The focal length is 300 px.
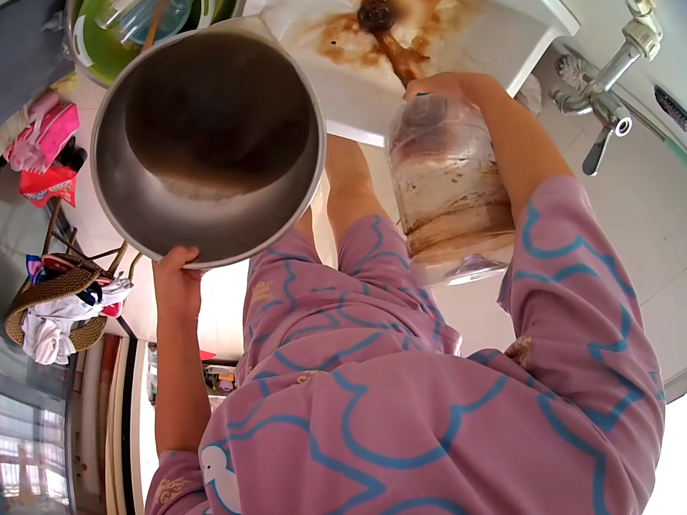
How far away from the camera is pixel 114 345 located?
214.1 cm

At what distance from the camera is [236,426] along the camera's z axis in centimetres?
18.7

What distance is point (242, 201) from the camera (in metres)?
0.393

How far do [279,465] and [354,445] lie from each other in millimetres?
50

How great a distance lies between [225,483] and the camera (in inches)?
5.61

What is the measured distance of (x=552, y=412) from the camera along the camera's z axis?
12.2 cm

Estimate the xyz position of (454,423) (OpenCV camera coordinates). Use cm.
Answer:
(6.8, 10.1, 15.0)

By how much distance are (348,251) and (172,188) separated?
0.338 meters

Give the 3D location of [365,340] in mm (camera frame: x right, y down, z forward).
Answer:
(23, 85, 290)

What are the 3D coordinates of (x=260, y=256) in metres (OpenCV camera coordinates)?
(-0.157, -0.002, 0.547)

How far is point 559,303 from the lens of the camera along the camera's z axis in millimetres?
166

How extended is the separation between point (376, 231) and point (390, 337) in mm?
291

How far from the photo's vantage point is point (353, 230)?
0.576 m

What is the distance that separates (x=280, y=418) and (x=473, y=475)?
13.9 centimetres

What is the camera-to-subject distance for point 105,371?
6.329ft

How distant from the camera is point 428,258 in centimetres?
46.3

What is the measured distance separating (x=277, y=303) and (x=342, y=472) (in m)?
0.347
